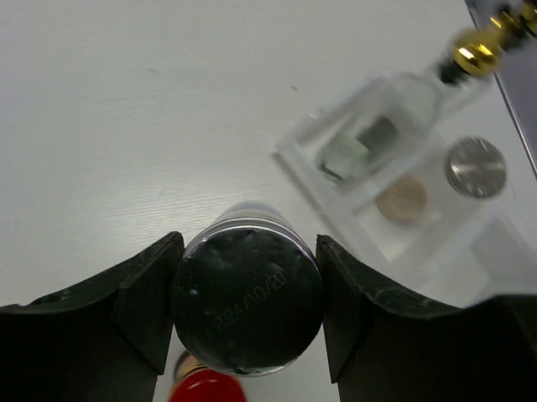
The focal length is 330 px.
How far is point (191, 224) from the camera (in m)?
0.42
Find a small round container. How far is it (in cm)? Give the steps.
Location: (248, 293)
Endpoints: (187, 348), (306, 246)
Apparent size = √((306 - 187)² + (348 - 246)²) = 157 px
Actual size ≈ 5.3 cm
Distance from the camera = focal length · actual size / apparent size = 330 · 5.3 / 157 = 11.1 cm
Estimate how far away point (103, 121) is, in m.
0.43
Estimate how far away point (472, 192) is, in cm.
33.4
